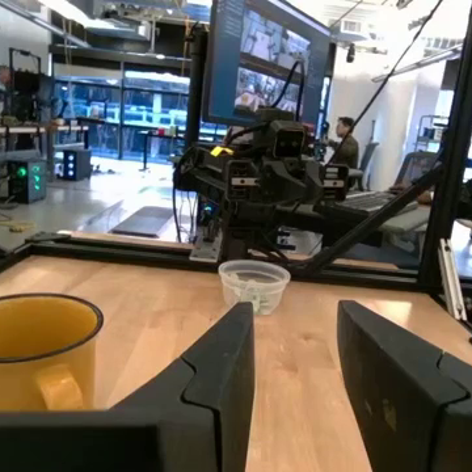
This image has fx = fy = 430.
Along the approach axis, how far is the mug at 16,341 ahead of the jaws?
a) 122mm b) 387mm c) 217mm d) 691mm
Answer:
c)
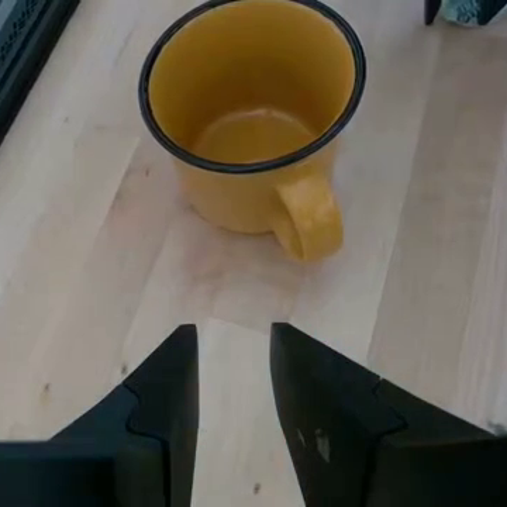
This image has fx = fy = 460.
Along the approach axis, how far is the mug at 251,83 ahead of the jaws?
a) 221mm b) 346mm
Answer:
a)
